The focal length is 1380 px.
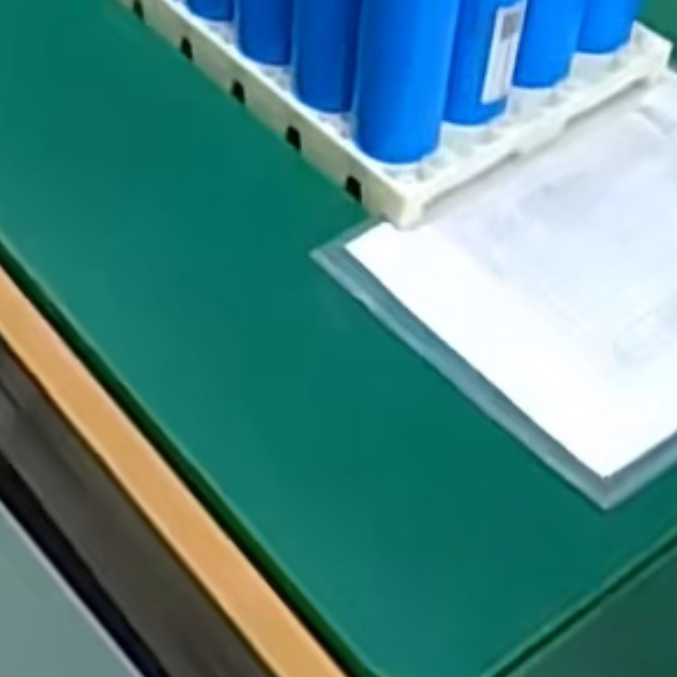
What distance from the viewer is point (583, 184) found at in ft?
2.103

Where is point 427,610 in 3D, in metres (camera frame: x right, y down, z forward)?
(0.032, 0.100, 0.523)

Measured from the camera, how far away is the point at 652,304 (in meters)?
0.591

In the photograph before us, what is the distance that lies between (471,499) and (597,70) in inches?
9.33

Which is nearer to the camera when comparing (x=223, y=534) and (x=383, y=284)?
(x=223, y=534)

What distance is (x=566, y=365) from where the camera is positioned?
568 mm

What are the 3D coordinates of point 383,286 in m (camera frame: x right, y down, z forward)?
(0.019, -0.022, 0.591)

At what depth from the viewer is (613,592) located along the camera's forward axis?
0.496 meters

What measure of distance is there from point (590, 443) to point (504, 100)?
172 mm

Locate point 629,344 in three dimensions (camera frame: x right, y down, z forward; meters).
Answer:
(0.119, 0.002, 0.576)

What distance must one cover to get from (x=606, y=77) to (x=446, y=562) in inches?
10.32

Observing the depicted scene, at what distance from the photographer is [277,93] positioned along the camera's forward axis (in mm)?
641

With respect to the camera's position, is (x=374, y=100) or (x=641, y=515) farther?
(x=374, y=100)

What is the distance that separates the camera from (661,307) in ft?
1.938

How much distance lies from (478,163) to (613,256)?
0.072 metres

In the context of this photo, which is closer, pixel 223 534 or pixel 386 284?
pixel 223 534

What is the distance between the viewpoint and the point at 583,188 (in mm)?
639

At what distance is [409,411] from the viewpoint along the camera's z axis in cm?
56.1

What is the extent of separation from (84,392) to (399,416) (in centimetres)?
12.7

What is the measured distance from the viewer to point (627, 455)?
0.534m

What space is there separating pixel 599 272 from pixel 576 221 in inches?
1.26
